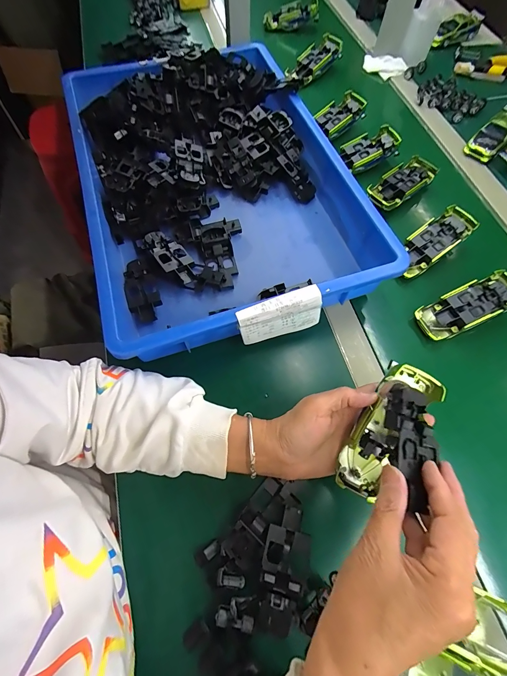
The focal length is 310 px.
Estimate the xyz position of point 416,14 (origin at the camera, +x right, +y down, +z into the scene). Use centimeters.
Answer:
(34.4, -68.4, 64.5)

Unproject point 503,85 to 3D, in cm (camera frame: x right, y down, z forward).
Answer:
(55.1, -55.7, 67.5)

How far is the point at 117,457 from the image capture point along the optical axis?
29.8 cm

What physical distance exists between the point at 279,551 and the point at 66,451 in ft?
0.73

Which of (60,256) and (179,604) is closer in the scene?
(179,604)

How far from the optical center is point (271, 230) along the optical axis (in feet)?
1.58

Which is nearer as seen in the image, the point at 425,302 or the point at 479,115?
the point at 425,302

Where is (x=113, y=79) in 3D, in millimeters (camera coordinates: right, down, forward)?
(-252, -467, 553)

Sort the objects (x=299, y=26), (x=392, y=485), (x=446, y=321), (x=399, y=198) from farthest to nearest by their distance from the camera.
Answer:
1. (x=299, y=26)
2. (x=399, y=198)
3. (x=446, y=321)
4. (x=392, y=485)

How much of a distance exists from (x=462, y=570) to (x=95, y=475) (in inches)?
14.93

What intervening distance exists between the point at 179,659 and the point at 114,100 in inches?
27.78

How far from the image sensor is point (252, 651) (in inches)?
10.86

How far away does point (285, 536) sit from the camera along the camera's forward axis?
30.5 cm

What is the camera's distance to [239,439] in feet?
0.99

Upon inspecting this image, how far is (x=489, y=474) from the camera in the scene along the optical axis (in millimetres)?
438

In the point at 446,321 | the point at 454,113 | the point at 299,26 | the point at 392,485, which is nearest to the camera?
the point at 392,485

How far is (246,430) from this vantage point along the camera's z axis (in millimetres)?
304

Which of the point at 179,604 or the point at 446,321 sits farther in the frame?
the point at 446,321

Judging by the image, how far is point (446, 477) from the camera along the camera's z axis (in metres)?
0.24

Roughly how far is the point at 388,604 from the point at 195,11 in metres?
1.24

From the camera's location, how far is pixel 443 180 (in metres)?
0.81

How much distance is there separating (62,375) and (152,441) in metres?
0.10

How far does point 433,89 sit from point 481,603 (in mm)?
857
